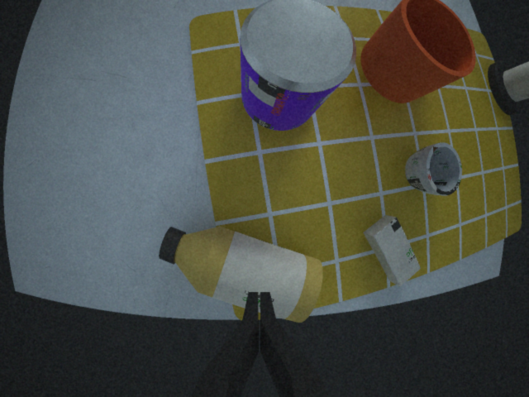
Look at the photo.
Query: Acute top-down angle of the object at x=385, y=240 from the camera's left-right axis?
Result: about 56 deg
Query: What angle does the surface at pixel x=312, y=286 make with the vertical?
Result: about 65 deg
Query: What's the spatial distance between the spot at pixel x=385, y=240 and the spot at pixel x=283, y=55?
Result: about 19cm
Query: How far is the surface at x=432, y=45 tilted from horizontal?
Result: about 89 deg
